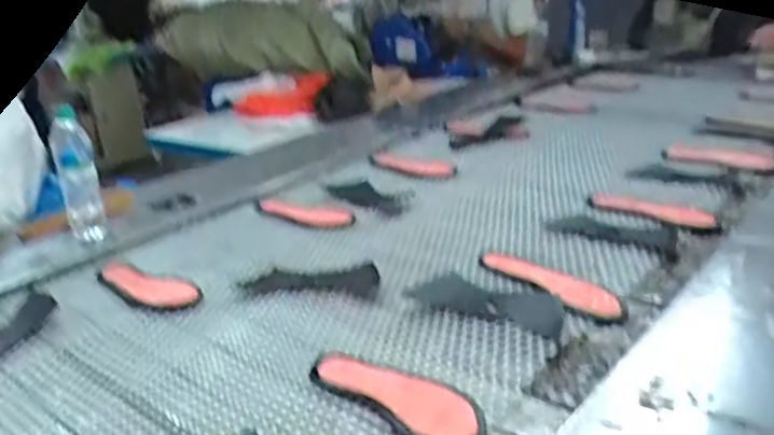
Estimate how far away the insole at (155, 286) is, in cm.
103.6
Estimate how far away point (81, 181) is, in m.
1.133
